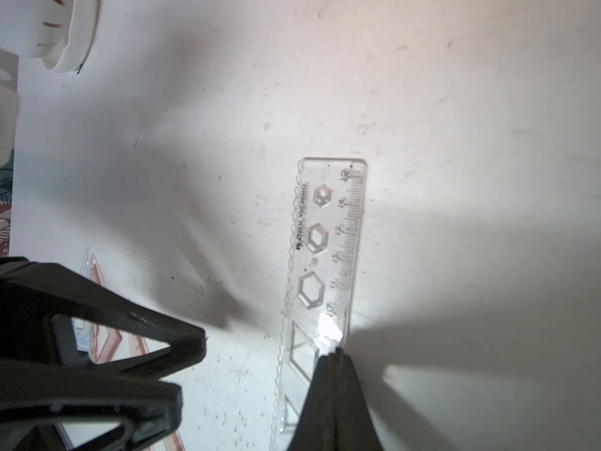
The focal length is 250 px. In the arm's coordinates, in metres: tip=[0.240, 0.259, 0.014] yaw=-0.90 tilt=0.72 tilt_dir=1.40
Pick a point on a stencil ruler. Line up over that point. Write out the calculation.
Stencil ruler: at (331, 180)
Spot straight below the gripper: (340, 360)
Offset right in the picture ~ -0.002 m
Offset up in the picture ~ 0.067 m
Picture right, in the arm's axes = (cos(yaw), sin(yaw)) = (cos(-0.90), sin(-0.90)) = (0.622, -0.783)
Picture up, in the arm's axes = (-sin(yaw), cos(yaw)) = (0.783, 0.622)
Move = offset right * picture right + offset up * picture up = -0.002 * (0.622, -0.783) + 0.067 * (0.783, 0.622) = (0.051, 0.043) m
Goal = tip + move = (0.240, 0.259) + (0.051, 0.043) = (0.291, 0.302) m
Length of the move = sqrt(0.051**2 + 0.043**2) = 0.067 m
Lined up to begin with (within 0.02 m)? 0.067 >= 0.02, so no
